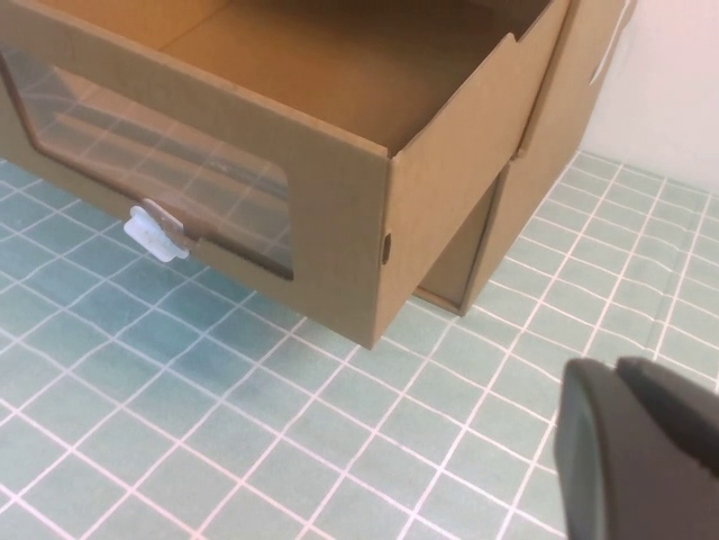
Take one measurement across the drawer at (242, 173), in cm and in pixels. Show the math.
Physical size ≈ 27.3 cm
Edges: (36, 173), (498, 173)
Size in pixels = 498 - 36 = 462 px
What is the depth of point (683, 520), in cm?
6.7
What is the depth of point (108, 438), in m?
0.42
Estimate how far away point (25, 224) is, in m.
0.57
